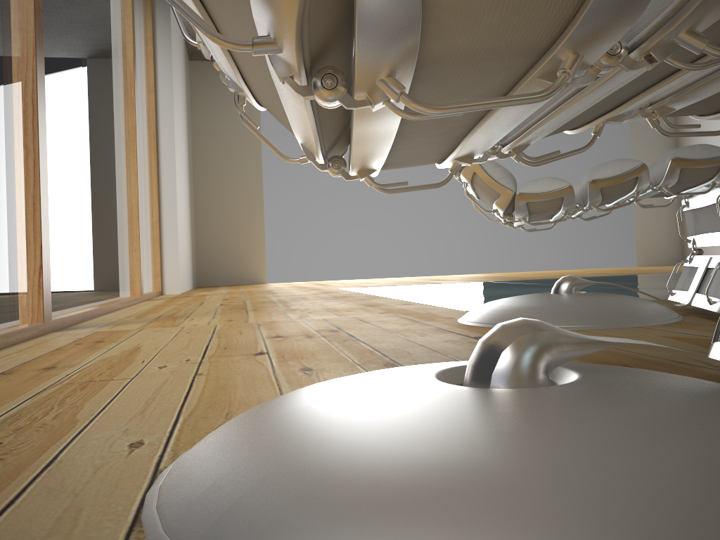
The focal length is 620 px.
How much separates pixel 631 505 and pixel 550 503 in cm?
4

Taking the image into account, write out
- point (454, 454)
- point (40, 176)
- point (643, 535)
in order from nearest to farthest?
point (643, 535), point (454, 454), point (40, 176)

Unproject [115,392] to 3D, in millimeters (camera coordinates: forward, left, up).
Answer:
(839, 329, -190)

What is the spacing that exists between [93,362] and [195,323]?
765 millimetres

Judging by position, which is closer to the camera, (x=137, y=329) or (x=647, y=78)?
(x=647, y=78)

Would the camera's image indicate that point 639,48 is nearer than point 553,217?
Yes

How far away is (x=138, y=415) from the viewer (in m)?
0.70

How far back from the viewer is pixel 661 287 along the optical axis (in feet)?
9.25

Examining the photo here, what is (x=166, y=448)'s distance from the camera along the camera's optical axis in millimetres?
560

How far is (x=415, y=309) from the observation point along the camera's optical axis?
212cm

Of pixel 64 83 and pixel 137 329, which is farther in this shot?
pixel 64 83

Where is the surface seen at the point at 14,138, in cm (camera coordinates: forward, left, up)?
(164, 91, 30)

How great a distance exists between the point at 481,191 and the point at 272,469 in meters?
1.18

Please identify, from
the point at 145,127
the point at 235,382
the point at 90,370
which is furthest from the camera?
the point at 145,127

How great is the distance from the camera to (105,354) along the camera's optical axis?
126 cm

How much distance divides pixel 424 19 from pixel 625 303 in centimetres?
132

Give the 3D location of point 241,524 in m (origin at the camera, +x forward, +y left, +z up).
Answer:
(0.33, 0.06, -0.15)

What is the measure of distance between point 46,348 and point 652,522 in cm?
141

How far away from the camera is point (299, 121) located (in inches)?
19.4

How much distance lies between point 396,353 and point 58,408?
21.8 inches

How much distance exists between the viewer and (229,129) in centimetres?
681

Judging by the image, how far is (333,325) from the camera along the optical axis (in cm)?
166

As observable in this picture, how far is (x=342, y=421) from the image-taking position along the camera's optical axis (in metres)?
0.42
